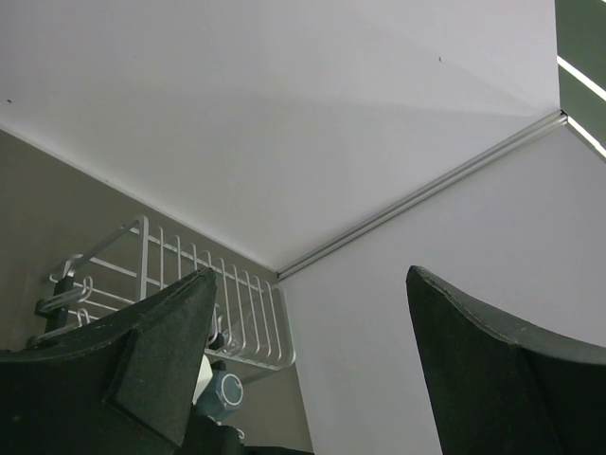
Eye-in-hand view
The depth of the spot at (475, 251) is 94.7cm.
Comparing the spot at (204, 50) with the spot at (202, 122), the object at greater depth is the spot at (202, 122).
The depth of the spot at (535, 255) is 86.7cm.
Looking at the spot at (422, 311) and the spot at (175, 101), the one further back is the spot at (175, 101).
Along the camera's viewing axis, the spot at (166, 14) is 58.7cm out.
